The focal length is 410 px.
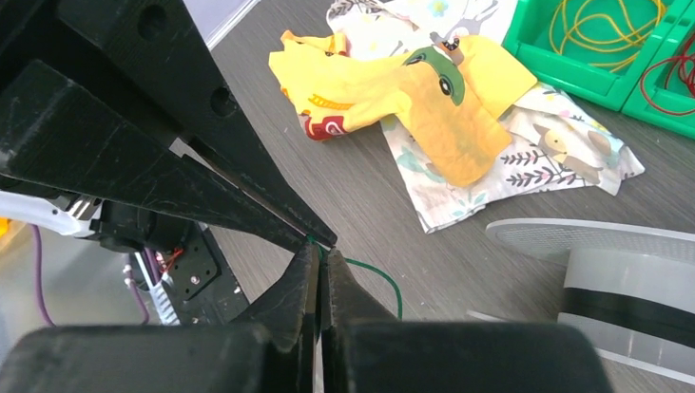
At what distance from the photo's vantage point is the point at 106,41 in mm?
79

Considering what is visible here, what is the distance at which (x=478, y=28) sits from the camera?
436mm

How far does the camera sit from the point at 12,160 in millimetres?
73

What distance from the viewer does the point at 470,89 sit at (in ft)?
1.396

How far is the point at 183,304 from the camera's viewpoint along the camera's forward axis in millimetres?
534

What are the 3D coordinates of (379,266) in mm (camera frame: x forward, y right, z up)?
(454, 35, -77)

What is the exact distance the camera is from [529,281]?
39.5cm

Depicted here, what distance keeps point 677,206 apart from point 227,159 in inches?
15.95

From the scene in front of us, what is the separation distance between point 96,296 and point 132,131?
2.094 ft

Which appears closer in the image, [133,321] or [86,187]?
[86,187]

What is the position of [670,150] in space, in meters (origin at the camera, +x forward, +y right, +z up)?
(0.380, 0.290, 0.041)

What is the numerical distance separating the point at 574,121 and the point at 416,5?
0.230 meters

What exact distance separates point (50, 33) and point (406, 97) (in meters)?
0.321

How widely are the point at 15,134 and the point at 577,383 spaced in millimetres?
94

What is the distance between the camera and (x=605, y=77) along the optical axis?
0.376 metres

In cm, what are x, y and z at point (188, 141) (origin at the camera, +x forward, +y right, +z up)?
(11.9, -4.7, 1.6)

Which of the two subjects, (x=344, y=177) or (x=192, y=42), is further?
(x=344, y=177)

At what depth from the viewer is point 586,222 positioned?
0.222 meters

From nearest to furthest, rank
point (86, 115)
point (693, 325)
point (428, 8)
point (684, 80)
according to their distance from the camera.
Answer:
point (86, 115) < point (693, 325) < point (684, 80) < point (428, 8)

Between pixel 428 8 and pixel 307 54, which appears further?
pixel 307 54

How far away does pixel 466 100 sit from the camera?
42.3 cm

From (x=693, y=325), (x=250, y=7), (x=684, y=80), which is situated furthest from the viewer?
(x=250, y=7)

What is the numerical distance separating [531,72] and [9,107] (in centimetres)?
43.1
